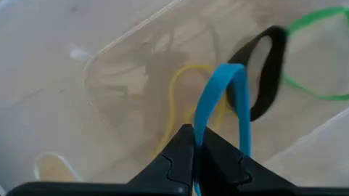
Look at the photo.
**Question:** Please report the distance between the lens and the bin seen at x=10, y=85. (Unit: mm) No need to be exact. Answer in JSON.
**Answer:** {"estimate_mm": 138}

**Question:** How much more depth does the spot at x=225, y=30 have than the spot at x=242, y=155 in mm? No need to be exact. Answer in JSON.
**Answer:** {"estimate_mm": 69}

**Question:** What is the distance between the spot at x=201, y=91 and the bin seen at x=10, y=85, measured point to point in mm? No need to be exact. Answer in JSON.
**Answer:** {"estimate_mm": 117}

